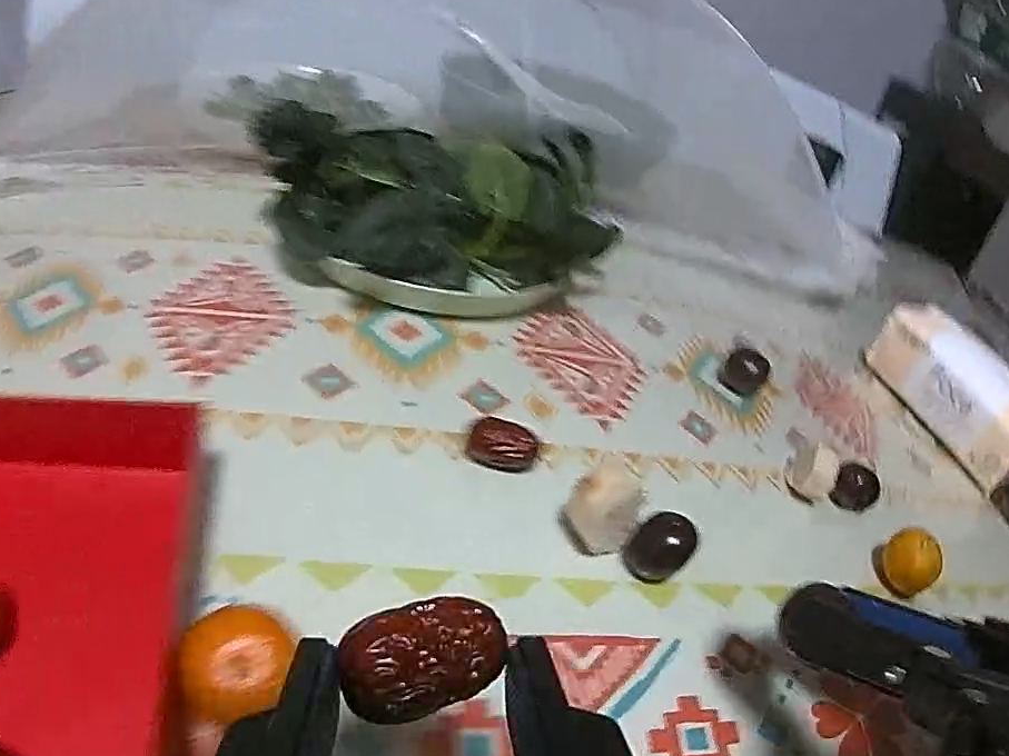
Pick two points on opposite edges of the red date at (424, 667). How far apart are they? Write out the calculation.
True size ~ 2.2 cm
Endpoints: (407, 605), (437, 710)
Size in pixels = sqrt((437 - 407)**2 + (710 - 605)**2) = 109 px
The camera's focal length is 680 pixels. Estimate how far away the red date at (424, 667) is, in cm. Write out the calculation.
Depth = focal length * true size / size in pixels = 680 * 2.2 / 109 = 13.7 cm
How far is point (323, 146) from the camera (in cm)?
33.8
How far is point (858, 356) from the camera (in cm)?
43.3
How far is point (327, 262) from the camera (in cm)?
33.6
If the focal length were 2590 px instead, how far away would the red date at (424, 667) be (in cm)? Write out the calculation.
Depth = focal length * true size / size in pixels = 2590 * 2.2 / 109 = 52.3 cm
